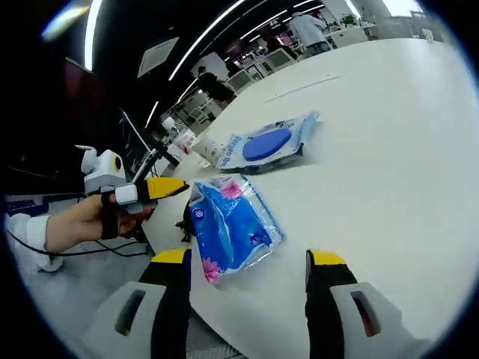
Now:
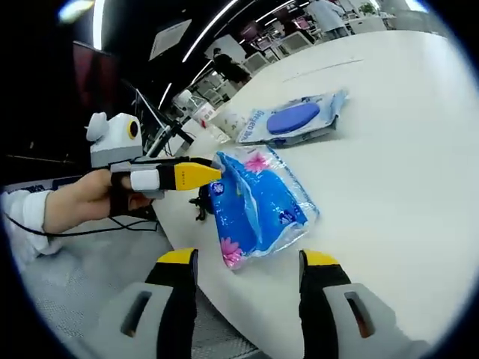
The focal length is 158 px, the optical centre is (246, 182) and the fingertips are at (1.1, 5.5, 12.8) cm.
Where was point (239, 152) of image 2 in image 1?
[215, 182]
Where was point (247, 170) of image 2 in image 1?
[223, 198]
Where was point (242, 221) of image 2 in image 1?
[218, 243]
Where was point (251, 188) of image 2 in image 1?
[224, 215]
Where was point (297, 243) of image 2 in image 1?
[262, 262]
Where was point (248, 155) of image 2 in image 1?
[224, 184]
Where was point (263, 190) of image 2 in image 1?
[236, 215]
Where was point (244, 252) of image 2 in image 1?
[222, 270]
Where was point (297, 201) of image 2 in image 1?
[264, 225]
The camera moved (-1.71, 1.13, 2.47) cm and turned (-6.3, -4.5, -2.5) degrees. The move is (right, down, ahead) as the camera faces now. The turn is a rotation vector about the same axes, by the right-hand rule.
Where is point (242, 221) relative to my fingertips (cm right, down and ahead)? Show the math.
Match in image 1: (218, 243)
Lens distortion: too large to triangulate
Depth ≈ 16.6 cm
Right of the camera = (x - centre x) · depth / focal length = (242 - 246) · 16.6 / 158 = -0.4 cm
Down from the camera = (y - centre y) · depth / focal length = (221 - 182) · 16.6 / 158 = 4.1 cm
Offset = (right, down, depth) - fingertips = (-0.4, 4.1, 16.6) - (1.1, 5.5, 12.8) = (-1.5, -1.4, 3.8) cm
If I closed now, would that point be between the fingertips? no
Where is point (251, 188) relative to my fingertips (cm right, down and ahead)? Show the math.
Match in image 1: (224, 215)
Lens distortion: small
With the camera's turn undone = (224, 215) rotated by (6.3, 4.5, 2.5) degrees = (236, 196)
Parallax in x = 236 - 251 = -15 px
Pixels from centre = 236 - 246 = -10 px
Depth = (focal length · move right - pixels from centre · move ahead) / parallax = (158 · (-1.71) - (-10) · 2.47) / (-15) = (-270.18 - (-24.7)) / (-15) = -245.48 / (-15) = 16.4 cm
Right of the camera = (x - centre x) · depth / focal length = (251 - 246) · 16.4 / 158 = 0.5 cm
Down from the camera = (y - centre y) · depth / focal length = (188 - 182) · 16.4 / 158 = 0.6 cm
Offset = (right, down, depth) - fingertips = (0.5, 0.6, 16.4) - (1.1, 5.5, 12.8) = (-0.6, -4.9, 3.6) cm
If I closed now, would that point be between the fingertips? no
